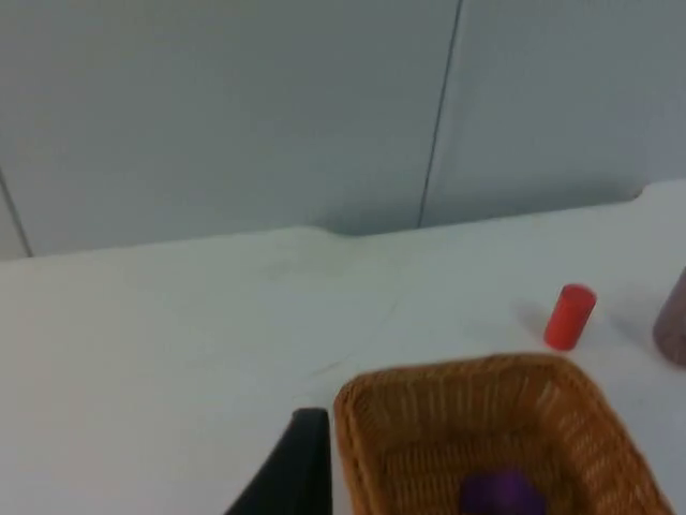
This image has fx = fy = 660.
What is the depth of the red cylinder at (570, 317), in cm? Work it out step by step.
Actual size ≈ 2.9 cm
Opposite edges: (553, 310), (585, 324)
Size in pixels = √((585 − 553)² + (324 − 310)²) = 35 px
Depth = focal length × actual size / size in pixels = 660 × 2.9 / 35 = 54.7 cm
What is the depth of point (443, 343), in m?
0.604
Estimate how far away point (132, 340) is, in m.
0.580
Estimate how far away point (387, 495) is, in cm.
47.9
